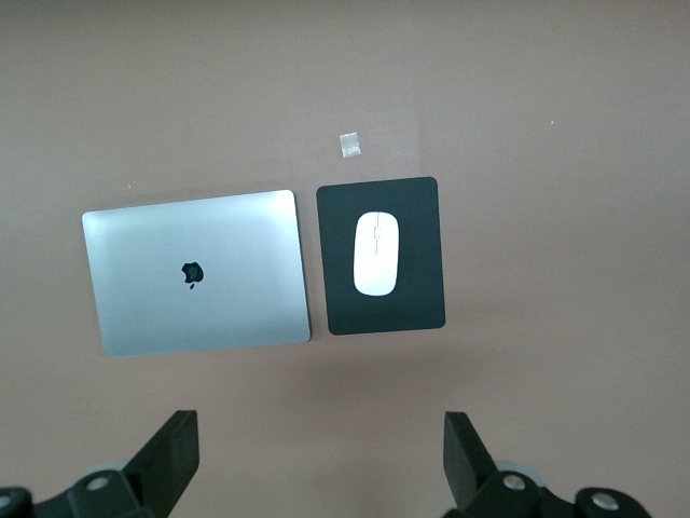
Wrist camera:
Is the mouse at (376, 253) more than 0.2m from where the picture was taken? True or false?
true
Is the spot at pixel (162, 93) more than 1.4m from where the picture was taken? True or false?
false
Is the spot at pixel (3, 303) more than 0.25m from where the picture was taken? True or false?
true
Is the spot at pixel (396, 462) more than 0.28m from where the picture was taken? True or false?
true
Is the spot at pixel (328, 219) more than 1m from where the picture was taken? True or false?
false
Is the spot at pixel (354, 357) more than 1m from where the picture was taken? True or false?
false
